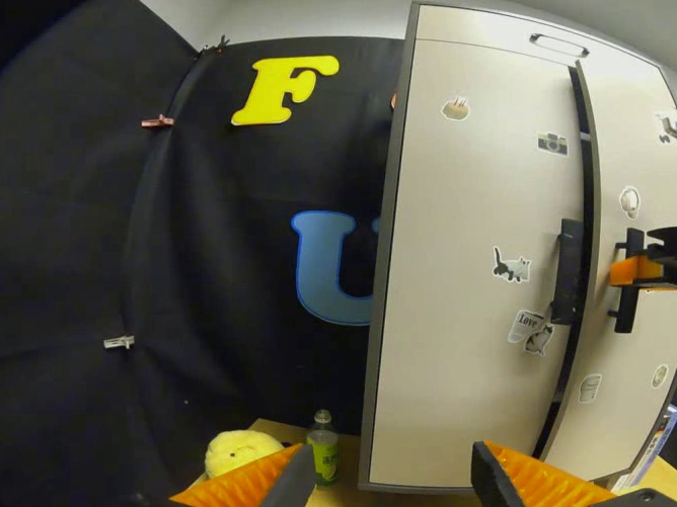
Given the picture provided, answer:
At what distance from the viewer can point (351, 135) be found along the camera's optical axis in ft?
2.623

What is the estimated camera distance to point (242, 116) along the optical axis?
0.833m

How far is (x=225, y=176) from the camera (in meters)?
0.837

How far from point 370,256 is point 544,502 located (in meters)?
0.722

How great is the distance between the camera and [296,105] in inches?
32.47

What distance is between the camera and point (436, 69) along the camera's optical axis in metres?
0.394

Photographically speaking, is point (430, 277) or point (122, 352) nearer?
point (430, 277)

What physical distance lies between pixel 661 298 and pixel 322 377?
0.792 meters

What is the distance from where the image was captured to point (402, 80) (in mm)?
401

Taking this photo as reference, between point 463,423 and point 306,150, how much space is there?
0.776 meters

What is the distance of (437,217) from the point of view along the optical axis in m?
0.384

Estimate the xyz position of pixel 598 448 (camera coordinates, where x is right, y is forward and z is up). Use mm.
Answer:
(411, 300, -348)

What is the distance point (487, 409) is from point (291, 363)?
1.882 ft

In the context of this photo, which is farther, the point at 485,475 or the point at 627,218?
the point at 627,218

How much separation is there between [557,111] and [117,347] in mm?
1108

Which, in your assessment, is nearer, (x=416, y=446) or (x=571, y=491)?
(x=571, y=491)

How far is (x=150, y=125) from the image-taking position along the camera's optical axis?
29.79 inches

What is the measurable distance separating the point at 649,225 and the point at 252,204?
0.850 m

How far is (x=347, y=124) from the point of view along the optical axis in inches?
31.60

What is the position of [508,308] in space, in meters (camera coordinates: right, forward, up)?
(0.211, 0.359, -0.074)

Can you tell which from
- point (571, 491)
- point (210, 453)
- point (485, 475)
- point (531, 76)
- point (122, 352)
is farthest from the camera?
point (122, 352)

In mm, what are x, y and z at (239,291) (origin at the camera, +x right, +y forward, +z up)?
(-264, 826, -108)

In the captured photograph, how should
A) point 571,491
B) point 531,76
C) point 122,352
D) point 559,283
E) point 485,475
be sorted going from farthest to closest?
1. point 122,352
2. point 531,76
3. point 559,283
4. point 485,475
5. point 571,491
